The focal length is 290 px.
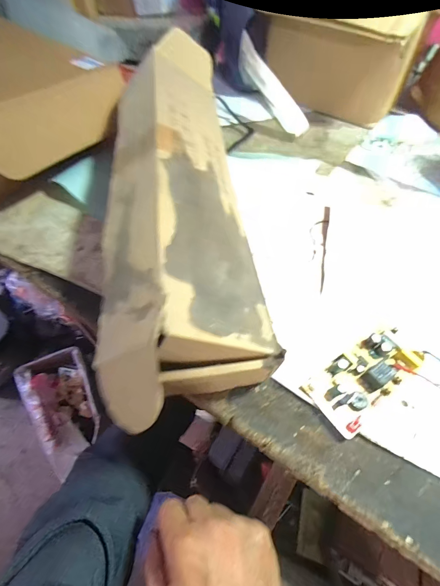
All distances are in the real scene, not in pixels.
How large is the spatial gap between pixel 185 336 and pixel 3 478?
110.1cm

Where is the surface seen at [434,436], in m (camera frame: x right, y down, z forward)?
(0.168, 0.113, 0.226)

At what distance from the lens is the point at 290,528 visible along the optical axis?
0.33m

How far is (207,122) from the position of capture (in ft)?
1.14

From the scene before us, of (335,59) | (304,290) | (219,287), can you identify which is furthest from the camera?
(335,59)

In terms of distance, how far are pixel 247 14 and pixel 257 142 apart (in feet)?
0.54

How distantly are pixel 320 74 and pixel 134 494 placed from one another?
0.65 metres

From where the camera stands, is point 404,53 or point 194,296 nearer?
point 194,296

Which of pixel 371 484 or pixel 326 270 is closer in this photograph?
pixel 371 484

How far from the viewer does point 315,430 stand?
0.23 m

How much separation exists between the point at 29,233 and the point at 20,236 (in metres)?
0.01

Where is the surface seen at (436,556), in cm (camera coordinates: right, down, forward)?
(14.0, 17.1, 18.8)

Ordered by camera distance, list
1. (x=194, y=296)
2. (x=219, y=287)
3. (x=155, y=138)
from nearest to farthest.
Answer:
(x=194, y=296) → (x=219, y=287) → (x=155, y=138)

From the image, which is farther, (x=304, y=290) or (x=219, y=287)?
(x=304, y=290)

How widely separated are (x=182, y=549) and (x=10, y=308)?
123.2 centimetres

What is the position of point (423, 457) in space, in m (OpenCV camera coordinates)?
(0.152, 0.123, 0.216)

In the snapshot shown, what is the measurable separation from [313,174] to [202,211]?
9.25 inches

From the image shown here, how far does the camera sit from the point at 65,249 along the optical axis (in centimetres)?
32.3

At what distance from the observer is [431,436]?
22.6cm

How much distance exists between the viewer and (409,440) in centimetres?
22.2

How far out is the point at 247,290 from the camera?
0.23 m

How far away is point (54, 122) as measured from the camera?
445 mm

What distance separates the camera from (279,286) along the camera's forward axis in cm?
29.2
